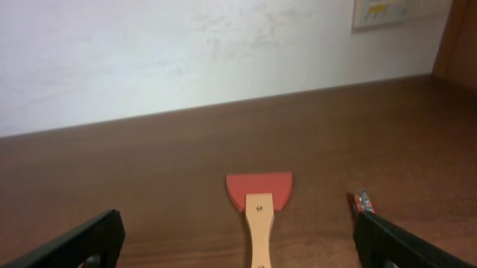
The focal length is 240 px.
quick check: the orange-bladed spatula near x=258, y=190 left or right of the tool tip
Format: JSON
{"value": "right"}
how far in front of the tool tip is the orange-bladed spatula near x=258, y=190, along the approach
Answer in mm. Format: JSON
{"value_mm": 197}
